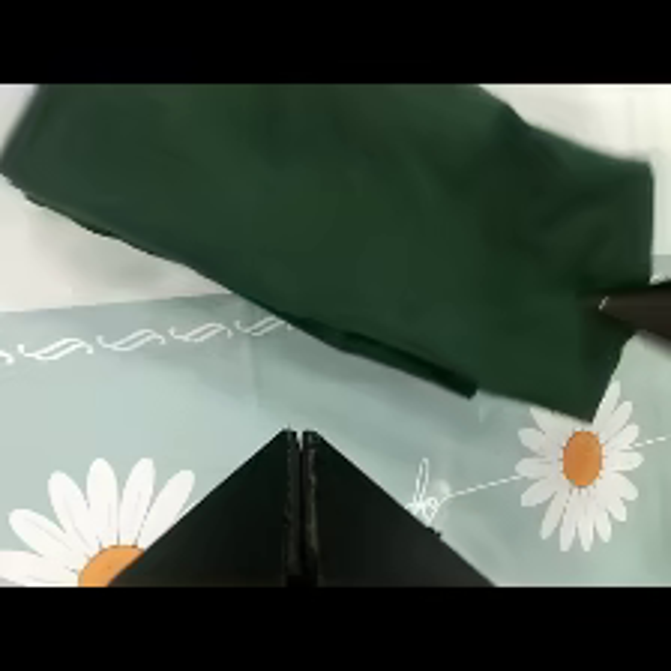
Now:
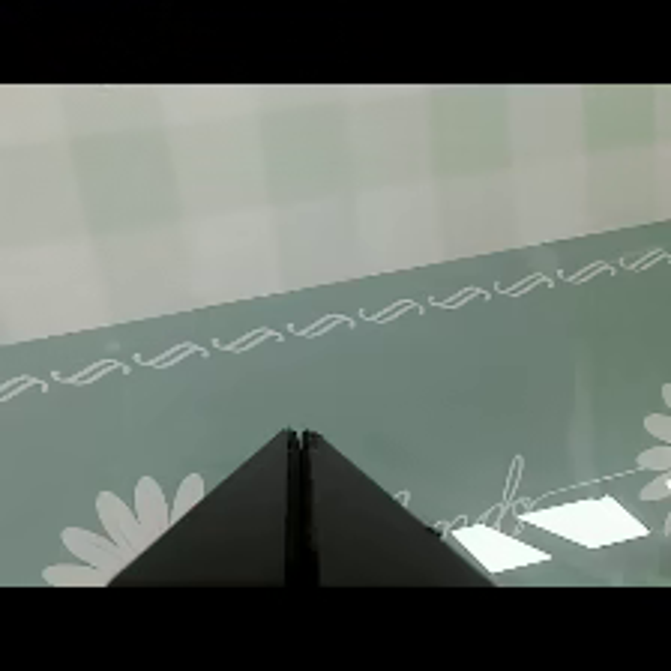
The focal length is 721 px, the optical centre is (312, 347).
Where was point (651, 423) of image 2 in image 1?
[525, 436]
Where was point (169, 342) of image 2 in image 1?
[131, 329]
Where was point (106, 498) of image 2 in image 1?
[59, 480]
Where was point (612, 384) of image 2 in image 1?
[494, 399]
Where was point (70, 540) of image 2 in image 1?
[19, 524]
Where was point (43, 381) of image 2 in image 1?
[9, 355]
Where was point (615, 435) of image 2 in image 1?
[499, 445]
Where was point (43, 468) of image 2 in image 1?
out of view
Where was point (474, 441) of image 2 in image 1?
[390, 443]
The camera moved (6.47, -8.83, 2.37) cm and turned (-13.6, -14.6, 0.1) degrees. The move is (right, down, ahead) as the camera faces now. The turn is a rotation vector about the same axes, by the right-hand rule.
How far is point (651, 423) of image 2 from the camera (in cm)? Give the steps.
In image 1: (525, 436)
Lens distortion: small
Without the rotation = (525, 436) rotated by (13.6, 14.6, -0.1) degrees = (747, 263)
Parallax in y = 263 − 423 = -160 px
Pixels from centre = 263 − 347 = -84 px
Depth = (focal length × move down − pixels from centre × move ahead) / parallax = (721 × (-8.83) − (-84) × 2.37) / (-160) = (-6366.43 − (-199.08)) / (-160) = -6167.35 / (-160) = 38.5 cm
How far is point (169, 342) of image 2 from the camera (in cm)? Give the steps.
In image 1: (131, 329)
Lens distortion: small
Without the rotation = (131, 329) rotated by (13.6, 14.6, -0.1) degrees = (316, 156)
Parallax in y = 156 − 342 = -186 px
Pixels from centre = 156 − 347 = -191 px
Depth = (focal length × move down − pixels from centre × move ahead) / parallax = (721 × (-8.83) − (-191) × 2.37) / (-186) = (-6366.43 − (-452.67)) / (-186) = -5913.76 / (-186) = 31.8 cm
